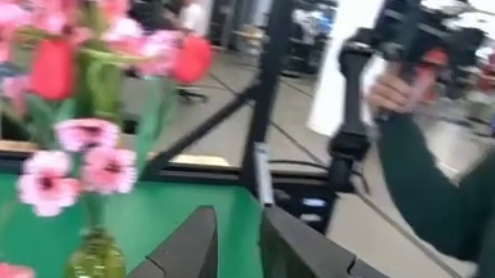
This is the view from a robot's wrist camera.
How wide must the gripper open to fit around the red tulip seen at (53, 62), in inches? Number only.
1.2
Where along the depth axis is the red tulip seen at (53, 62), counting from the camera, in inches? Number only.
11.3
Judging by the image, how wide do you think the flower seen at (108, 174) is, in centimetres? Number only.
3.1
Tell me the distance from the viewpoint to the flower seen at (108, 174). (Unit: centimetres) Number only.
24.5
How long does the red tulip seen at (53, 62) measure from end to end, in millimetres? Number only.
42
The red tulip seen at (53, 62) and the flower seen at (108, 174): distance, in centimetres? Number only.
9.7
